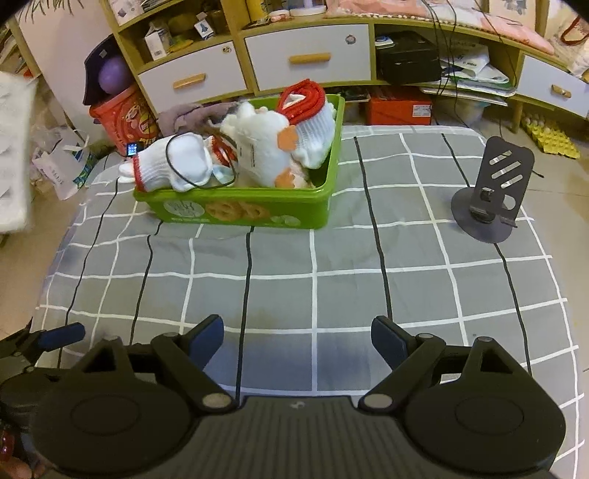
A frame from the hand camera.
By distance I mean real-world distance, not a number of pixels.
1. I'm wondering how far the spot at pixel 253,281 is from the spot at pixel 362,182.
About 17.8 centimetres.
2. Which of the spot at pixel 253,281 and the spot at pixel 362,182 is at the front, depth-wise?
The spot at pixel 253,281.
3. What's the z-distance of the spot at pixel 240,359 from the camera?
About 24.0 centimetres.
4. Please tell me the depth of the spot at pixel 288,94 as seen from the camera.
About 23.5 centimetres.
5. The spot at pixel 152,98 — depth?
About 77.1 centimetres.
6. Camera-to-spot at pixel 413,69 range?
About 62.8 centimetres.
